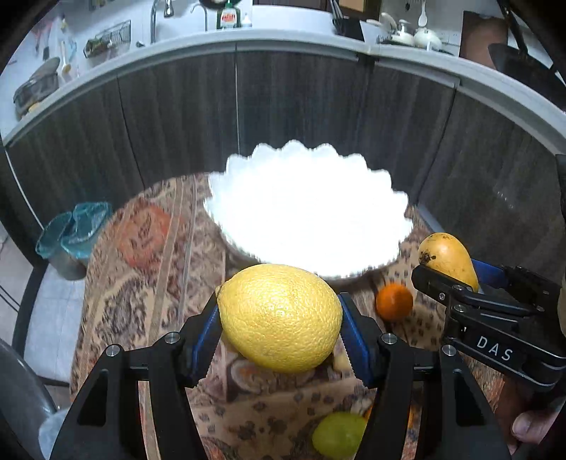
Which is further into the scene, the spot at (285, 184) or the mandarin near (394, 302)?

Comparing the mandarin near (394, 302) and the spot at (285, 184), the more distant object is the spot at (285, 184).

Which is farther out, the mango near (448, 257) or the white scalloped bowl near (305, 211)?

Comparing the mango near (448, 257) with the white scalloped bowl near (305, 211), the object at greater depth is the white scalloped bowl.

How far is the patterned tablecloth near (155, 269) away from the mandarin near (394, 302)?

The distance separating the patterned tablecloth near (155, 269) and the mandarin near (394, 302) is roughly 29.6 cm.

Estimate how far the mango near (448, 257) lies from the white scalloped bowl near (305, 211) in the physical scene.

Measured in 3D, the distance from the white scalloped bowl near (305, 211) to the mango near (448, 257) is 24.2 cm.

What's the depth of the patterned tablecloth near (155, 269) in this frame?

The depth of the patterned tablecloth near (155, 269) is 25.5 cm.

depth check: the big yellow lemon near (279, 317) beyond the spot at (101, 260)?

no

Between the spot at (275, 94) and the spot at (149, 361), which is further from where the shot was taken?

Comparing the spot at (149, 361) with the spot at (275, 94), the object at greater depth is the spot at (275, 94).

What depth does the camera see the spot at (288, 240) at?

The range from the camera to the spot at (288, 240) is 29.9 cm.

